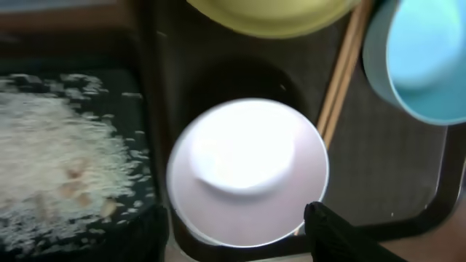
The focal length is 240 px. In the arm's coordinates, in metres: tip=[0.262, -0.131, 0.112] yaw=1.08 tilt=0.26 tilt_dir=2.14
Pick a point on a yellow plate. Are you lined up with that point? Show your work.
Yellow plate: at (261, 18)
Spot straight below the gripper: (216, 138)
Error right in the picture ~ 0.036 m
Error up in the picture ~ 0.100 m
Picture right, in the arm's axes = (cos(yaw), sin(yaw)) = (cos(1.08), sin(1.08)) = (0.471, 0.882)
Picture up, in the arm's axes = (-sin(yaw), cos(yaw)) = (-0.882, 0.471)
Move = error right * picture right + error up * picture up = 0.036 * (0.471, 0.882) + 0.100 * (-0.882, 0.471) = (-0.071, 0.079) m
Goal = tip + move = (0.262, -0.131) + (-0.071, 0.079) = (0.191, -0.052) m
Distance to move = sqrt((-0.071)**2 + 0.079**2) = 0.106 m
Lined up (within 0.02 m)? 0.106 >= 0.02, so no
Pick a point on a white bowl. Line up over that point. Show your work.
White bowl: at (248, 170)
Spot straight below the gripper: (216, 138)
Error right in the picture ~ 0.029 m
Error up in the picture ~ -0.032 m
Picture right, in the arm's axes = (cos(yaw), sin(yaw)) = (cos(1.08), sin(1.08)) = (0.471, 0.882)
Picture up, in the arm's axes = (-sin(yaw), cos(yaw)) = (-0.882, 0.471)
Move = error right * picture right + error up * picture up = 0.029 * (0.471, 0.882) + (-0.032) * (-0.882, 0.471) = (0.042, 0.011) m
Goal = tip + move = (0.262, -0.131) + (0.042, 0.011) = (0.304, -0.120) m
Distance to move = sqrt(0.042**2 + 0.011**2) = 0.043 m
Already lined up (within 0.02 m)? 0.043 >= 0.02, so no
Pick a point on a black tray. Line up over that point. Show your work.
Black tray: at (397, 156)
Spot straight below the gripper: (216, 138)
Error right in the picture ~ 0.184 m
Error up in the picture ~ -0.023 m
Picture right, in the arm's axes = (cos(yaw), sin(yaw)) = (cos(1.08), sin(1.08)) = (0.471, 0.882)
Picture up, in the arm's axes = (-sin(yaw), cos(yaw)) = (-0.882, 0.471)
Move = error right * picture right + error up * picture up = 0.184 * (0.471, 0.882) + (-0.023) * (-0.882, 0.471) = (0.107, 0.151) m
Goal = tip + move = (0.262, -0.131) + (0.107, 0.151) = (0.369, 0.020) m
Distance to move = sqrt(0.107**2 + 0.151**2) = 0.185 m
Already lined up (within 0.02 m)? 0.185 >= 0.02, so no
